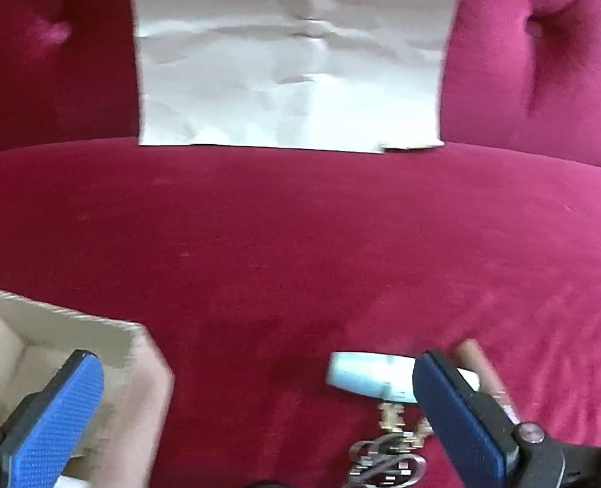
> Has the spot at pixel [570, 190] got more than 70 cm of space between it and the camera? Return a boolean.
False
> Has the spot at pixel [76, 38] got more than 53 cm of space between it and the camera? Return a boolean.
False
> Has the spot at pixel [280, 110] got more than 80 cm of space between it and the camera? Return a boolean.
False
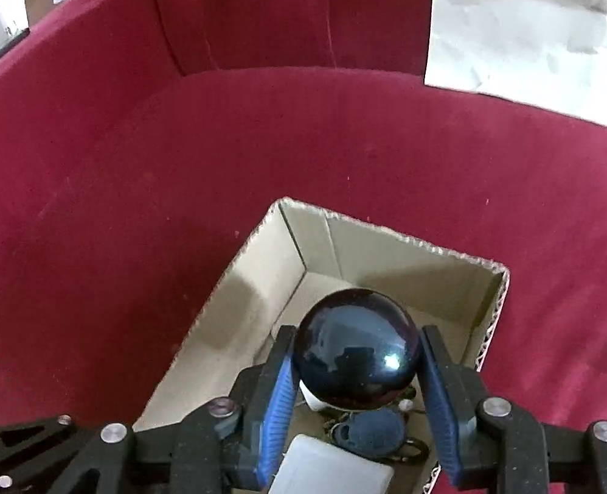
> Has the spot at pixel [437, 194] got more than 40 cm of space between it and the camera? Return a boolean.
False
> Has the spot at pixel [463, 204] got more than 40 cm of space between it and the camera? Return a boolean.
False
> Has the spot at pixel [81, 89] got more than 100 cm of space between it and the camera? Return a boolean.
False
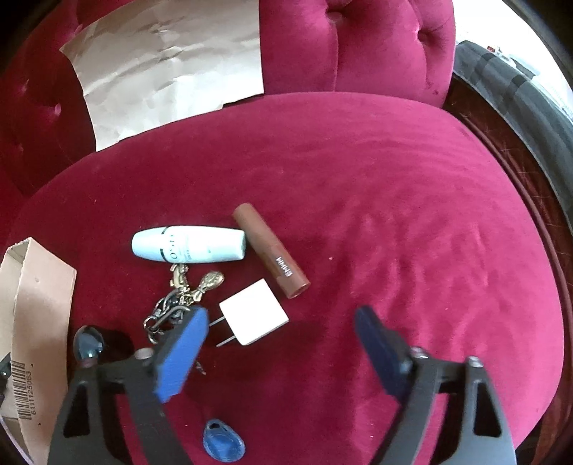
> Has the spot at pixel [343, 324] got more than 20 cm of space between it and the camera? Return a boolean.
False
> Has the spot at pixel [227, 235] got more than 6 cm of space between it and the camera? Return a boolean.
True
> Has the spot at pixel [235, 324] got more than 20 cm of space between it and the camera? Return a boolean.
False
